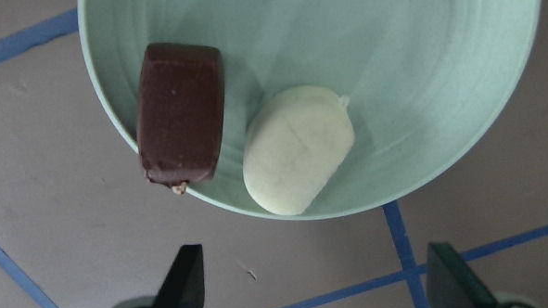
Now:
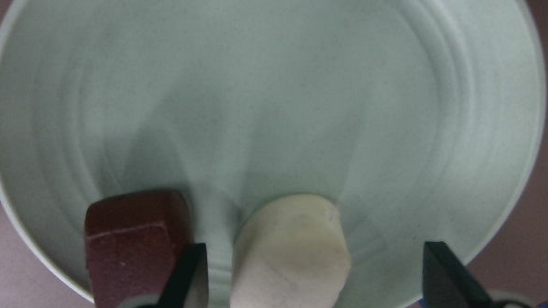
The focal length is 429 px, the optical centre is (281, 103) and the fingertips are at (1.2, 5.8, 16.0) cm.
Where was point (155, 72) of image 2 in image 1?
out of view
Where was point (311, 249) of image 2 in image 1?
[325, 119]
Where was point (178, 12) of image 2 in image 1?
out of view
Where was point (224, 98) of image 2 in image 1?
out of view
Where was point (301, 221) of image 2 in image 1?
[319, 99]
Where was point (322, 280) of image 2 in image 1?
[329, 148]
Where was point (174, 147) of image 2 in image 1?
[224, 17]
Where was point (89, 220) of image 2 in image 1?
[152, 50]
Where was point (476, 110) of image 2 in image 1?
[475, 41]
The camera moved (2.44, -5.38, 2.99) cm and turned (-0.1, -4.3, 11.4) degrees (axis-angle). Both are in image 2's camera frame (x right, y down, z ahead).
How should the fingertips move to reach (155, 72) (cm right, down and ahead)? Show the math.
Match in image 1: out of view, so can't triangulate
Depth ~ 16.0 cm
Right of the camera = (x - centre x) * depth / focal length = (155 - 281) * 16.0 / 429 = -4.7 cm
Down from the camera = (y - centre y) * depth / focal length = (72 - 103) * 16.0 / 429 = -1.2 cm
From the fingertips = (right, down, depth) - fingertips = (-4.7, -1.2, 16.0) - (1.2, 5.8, 16.0) = (-5.9, -7.0, 0.0) cm
Between the fingers? no
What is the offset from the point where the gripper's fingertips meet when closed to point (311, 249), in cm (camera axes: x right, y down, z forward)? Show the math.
Match in image 1: (325, 119)
Lens distortion: small
Without the rotation = (325, 119) rotated by (0.1, 4.3, -11.4) degrees = (360, 106)
Disparity in y = 106 - 249 = -143 px
Pixels from centre = 106 - 103 = 3 px
Depth = (focal length * move down - pixels from centre * move ahead) / disparity = (429 * (-5.38) - 3 * 2.99) / (-143) = (-2308.02 - 8.97) / (-143) = -2316.99 / (-143) = 16.2 cm
Right of the camera = (x - centre x) * depth / focal length = (311 - 281) * 16.2 / 429 = 1.1 cm
Down from the camera = (y - centre y) * depth / focal length = (249 - 103) * 16.2 / 429 = 5.5 cm
From the fingertips = (right, down, depth) - fingertips = (1.1, 5.5, 16.2) - (1.2, 5.8, 16.0) = (-0.1, -0.3, 0.2) cm
Between the fingers? yes
